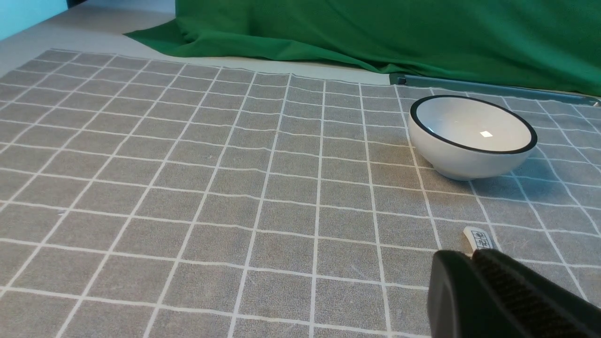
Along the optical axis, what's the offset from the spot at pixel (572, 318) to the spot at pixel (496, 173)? ~28.9 cm
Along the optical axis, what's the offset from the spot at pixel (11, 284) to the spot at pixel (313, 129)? ~19.6 cm
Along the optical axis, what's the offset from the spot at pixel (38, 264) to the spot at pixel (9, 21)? ~33.9 cm
